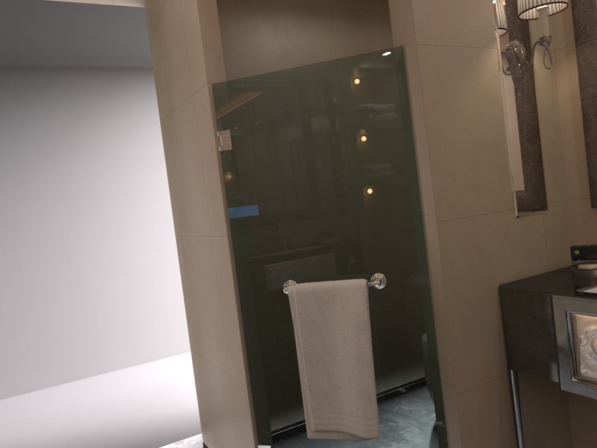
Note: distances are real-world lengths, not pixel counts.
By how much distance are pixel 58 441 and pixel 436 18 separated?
10.3 feet

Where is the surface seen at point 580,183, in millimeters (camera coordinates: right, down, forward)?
(1192, -171, 2182)

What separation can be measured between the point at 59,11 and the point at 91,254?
2027 millimetres

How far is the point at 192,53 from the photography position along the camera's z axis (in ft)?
7.35

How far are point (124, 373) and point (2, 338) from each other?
994 mm

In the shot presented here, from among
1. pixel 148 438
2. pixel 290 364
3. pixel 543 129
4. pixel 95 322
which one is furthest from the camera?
pixel 290 364

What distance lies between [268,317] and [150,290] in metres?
1.24

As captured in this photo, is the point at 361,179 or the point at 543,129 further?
the point at 361,179

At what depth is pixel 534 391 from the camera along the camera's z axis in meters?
2.11

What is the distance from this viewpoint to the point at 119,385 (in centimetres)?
412

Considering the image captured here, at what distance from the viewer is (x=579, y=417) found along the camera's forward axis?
2170mm

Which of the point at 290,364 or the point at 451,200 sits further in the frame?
the point at 290,364

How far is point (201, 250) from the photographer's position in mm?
2478

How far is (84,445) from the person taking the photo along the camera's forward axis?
3.06m

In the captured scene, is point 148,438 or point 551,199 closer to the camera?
point 551,199

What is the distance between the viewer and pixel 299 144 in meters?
5.50

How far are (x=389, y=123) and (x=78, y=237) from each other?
3174 millimetres

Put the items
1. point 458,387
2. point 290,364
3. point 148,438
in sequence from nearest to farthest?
point 458,387 → point 148,438 → point 290,364

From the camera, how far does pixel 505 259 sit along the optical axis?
204cm

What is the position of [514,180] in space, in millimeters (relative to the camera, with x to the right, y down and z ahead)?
(863, -174, 2066)

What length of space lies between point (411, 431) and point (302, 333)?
2.95 m

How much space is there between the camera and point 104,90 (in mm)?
4550

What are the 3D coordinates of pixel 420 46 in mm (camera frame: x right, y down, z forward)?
(437, -636, 1852)
